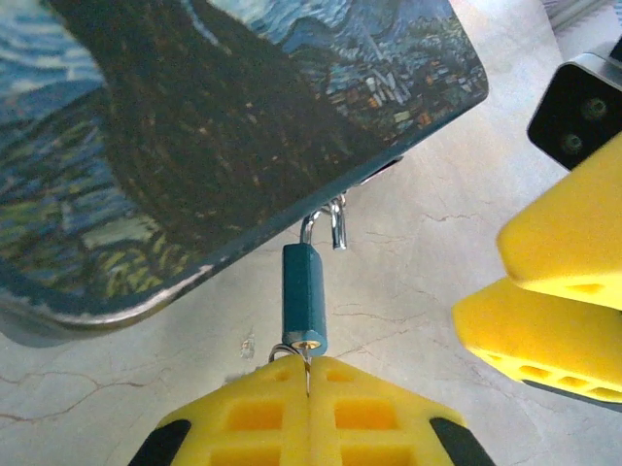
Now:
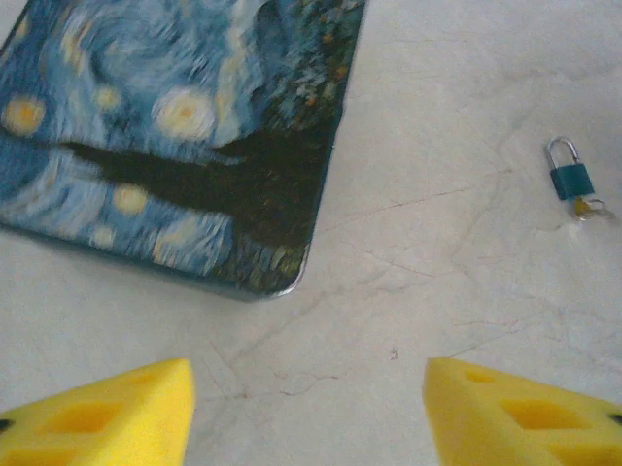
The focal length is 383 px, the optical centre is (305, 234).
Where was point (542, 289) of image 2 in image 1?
[431, 284]
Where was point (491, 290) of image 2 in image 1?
[380, 275]
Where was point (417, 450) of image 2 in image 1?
out of view
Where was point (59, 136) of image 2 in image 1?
out of view
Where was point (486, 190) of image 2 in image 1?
hidden
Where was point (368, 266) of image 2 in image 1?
hidden
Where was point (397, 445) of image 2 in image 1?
out of view
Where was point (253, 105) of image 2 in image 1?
out of view
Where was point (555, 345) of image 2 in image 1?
[443, 352]
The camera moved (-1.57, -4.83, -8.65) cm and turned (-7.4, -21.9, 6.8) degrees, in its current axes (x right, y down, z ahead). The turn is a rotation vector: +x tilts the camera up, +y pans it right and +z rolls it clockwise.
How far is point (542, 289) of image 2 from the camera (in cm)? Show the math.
Same point in image 1: (431, 284)
Lens distortion: small
Without the rotation = (431, 284) rotated by (7.4, 21.9, -6.8) degrees = (629, 211)
Disparity in x = 629 − 542 = 87 px
Pixels from centre = 629 − 305 = 324 px
Depth = (focal length × move right − pixels from centre × move ahead) / disparity = (383 × (-1.57) − 324 × (-8.65)) / 87 = (-601.31 − (-2802.6)) / 87 = 2201.29 / 87 = 25.3 cm
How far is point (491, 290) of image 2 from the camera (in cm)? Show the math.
Same point in image 1: (380, 275)
Lens distortion: small
Without the rotation = (380, 275) rotated by (7.4, 21.9, -6.8) degrees = (555, 207)
Disparity in y = 207 − 290 = -83 px
Pixels from centre = 207 − 234 = -27 px
Depth = (focal length × move down − pixels from centre × move ahead) / disparity = (383 × (-4.83) − (-27) × (-8.65)) / (-83) = (-1849.89 − 233.55) / (-83) = -2083.44 / (-83) = 25.1 cm
